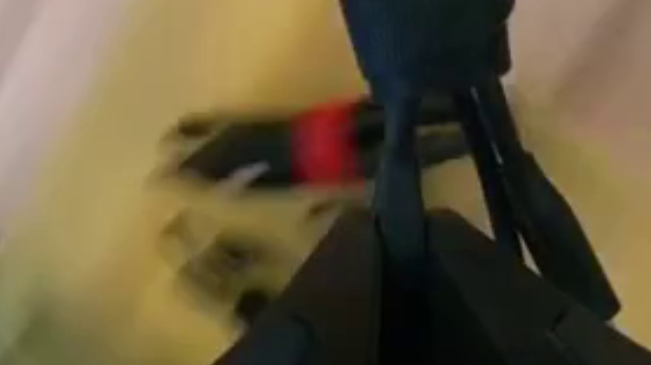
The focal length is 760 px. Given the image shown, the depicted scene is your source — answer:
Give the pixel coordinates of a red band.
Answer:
(326, 143)

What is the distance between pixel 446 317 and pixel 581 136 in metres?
0.182

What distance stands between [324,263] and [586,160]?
184 millimetres

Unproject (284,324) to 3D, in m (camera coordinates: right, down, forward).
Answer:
(-0.004, 0.013, 0.073)

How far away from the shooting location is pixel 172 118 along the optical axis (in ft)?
0.977

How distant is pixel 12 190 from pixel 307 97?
15.2cm

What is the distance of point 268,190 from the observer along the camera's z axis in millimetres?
272

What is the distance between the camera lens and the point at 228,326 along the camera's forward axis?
301 mm

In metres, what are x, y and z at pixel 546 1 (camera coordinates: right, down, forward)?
(0.074, -0.061, 0.248)

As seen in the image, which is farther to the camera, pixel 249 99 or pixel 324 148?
pixel 249 99

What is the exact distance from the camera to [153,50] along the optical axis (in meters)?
0.304

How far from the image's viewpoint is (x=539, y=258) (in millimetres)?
104

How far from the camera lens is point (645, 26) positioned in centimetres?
23.9

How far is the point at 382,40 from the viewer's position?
9.6 cm

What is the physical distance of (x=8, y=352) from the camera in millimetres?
283

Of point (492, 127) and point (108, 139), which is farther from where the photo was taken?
point (108, 139)

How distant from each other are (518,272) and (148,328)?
0.833 feet

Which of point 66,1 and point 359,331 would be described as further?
point 66,1
